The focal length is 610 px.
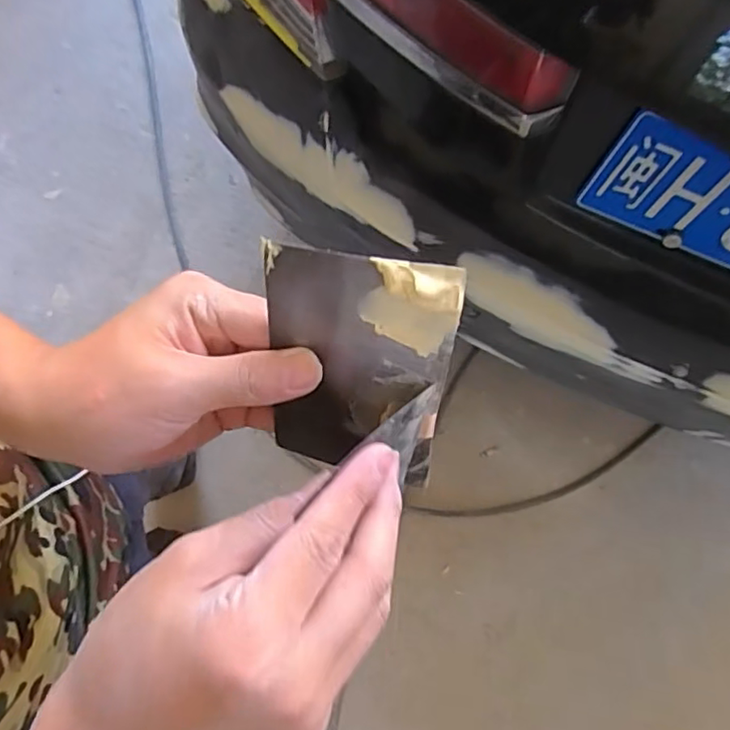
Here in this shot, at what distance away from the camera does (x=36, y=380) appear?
0.831ft

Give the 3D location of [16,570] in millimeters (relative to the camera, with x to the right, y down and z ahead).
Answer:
(-206, 122, 359)

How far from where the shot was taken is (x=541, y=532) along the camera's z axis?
1.339 metres

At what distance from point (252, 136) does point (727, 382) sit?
70.5cm

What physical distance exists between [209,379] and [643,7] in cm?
60.9

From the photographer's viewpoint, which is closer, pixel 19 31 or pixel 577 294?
pixel 577 294

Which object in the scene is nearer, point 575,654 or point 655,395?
point 655,395

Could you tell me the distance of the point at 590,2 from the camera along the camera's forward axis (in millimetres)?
610

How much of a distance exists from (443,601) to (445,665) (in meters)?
0.134

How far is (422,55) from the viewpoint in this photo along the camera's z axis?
0.596 metres

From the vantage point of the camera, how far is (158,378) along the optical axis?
0.237m

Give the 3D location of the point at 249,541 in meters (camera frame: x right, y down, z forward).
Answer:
(-0.044, 0.067, 0.230)

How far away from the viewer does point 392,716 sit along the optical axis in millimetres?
1287

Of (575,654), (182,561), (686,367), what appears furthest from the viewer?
(575,654)

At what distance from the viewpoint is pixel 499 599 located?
4.300ft

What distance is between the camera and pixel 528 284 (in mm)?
794

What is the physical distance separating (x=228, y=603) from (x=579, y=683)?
1.360 m

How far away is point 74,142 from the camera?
1376 mm

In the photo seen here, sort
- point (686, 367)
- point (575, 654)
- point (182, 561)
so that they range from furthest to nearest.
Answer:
1. point (575, 654)
2. point (686, 367)
3. point (182, 561)

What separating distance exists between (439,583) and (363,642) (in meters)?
1.154

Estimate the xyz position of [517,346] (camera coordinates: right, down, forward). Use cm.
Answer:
(22.5, -2.7, 89.3)

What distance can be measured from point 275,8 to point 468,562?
109.7 centimetres

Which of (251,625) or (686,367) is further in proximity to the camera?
(686,367)
